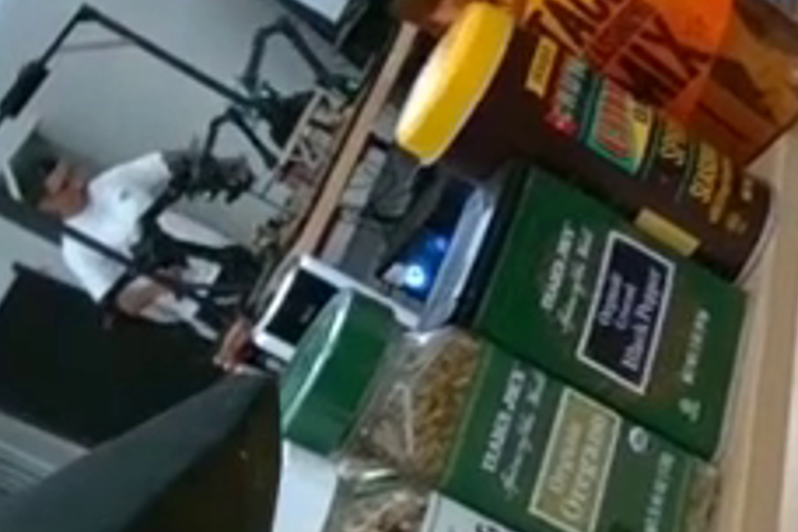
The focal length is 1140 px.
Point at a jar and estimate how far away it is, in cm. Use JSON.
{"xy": [509, 103], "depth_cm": 31.2}
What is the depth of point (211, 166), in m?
4.11
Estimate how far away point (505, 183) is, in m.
0.30
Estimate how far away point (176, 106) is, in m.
4.55
